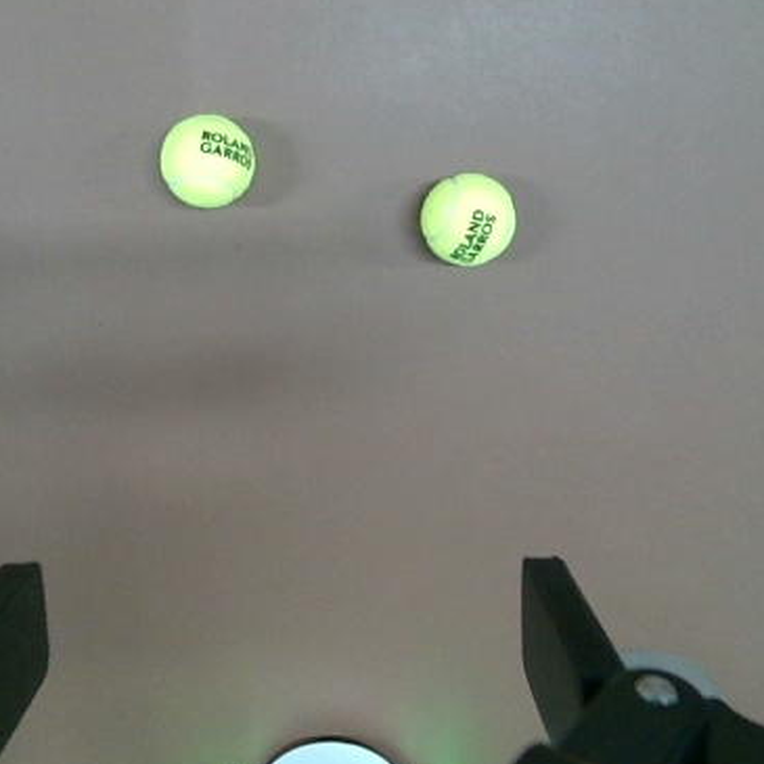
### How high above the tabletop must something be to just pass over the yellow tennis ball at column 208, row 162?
approx. 6.2 cm

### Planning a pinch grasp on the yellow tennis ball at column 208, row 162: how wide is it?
approx. 6.5 cm

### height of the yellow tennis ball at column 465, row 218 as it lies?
approx. 6.2 cm

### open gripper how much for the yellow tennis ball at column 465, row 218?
approx. 6.7 cm

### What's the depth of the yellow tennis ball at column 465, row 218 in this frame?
approx. 57.3 cm

